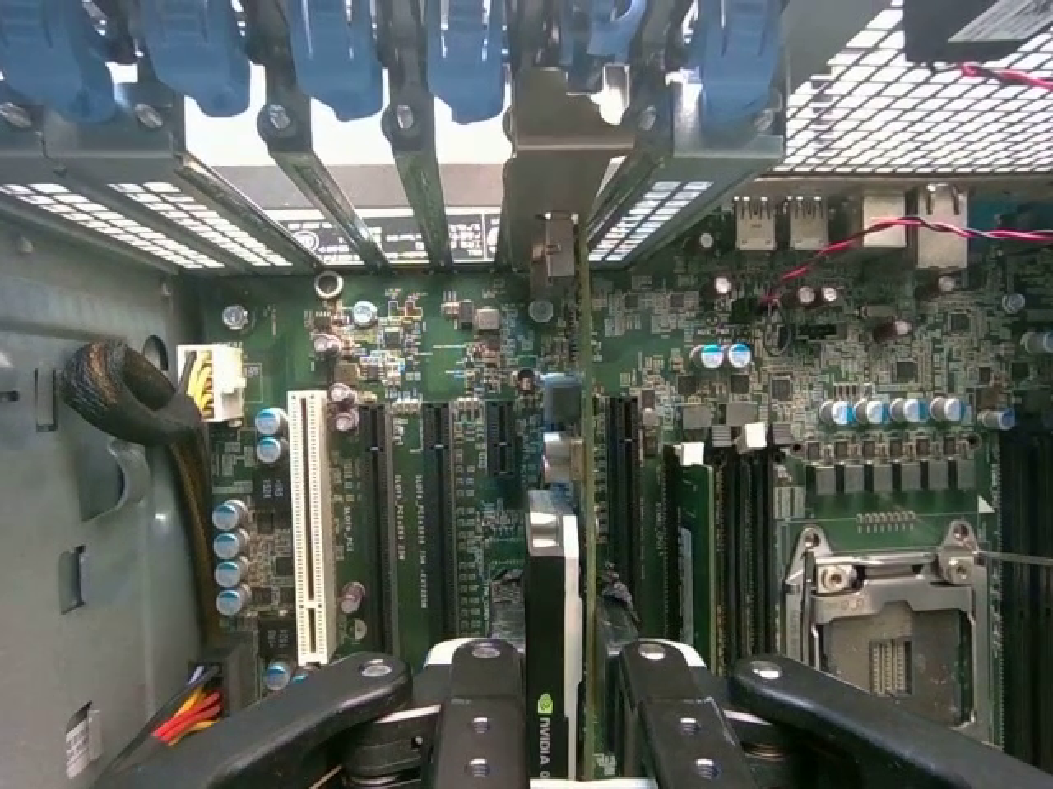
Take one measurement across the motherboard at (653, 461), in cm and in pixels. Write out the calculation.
Actual size ≈ 27.6 cm
Edges: (211, 430), (1001, 486)
Size in the image = √((1001 − 211)² + (486 − 430)²) = 792 px
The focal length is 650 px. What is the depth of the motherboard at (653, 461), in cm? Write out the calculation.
Distance = focal length × actual size / size in the image = 650 × 27.6 / 792 = 22.7 cm
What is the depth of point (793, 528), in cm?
22.6
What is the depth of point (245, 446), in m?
0.21
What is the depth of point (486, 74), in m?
0.10
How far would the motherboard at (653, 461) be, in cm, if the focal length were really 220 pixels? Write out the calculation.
Distance = focal length × actual size / size in the image = 220 × 27.6 / 792 = 7.7 cm
